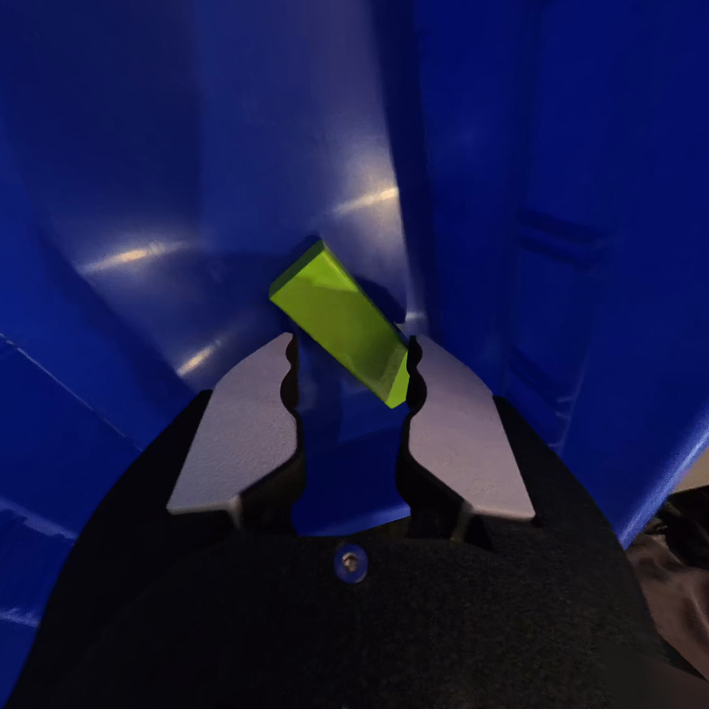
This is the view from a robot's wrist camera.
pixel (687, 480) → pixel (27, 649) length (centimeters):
55
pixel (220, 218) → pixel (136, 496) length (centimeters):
10
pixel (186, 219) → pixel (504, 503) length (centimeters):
13
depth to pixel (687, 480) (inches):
13
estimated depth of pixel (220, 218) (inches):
4
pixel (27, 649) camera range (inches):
4
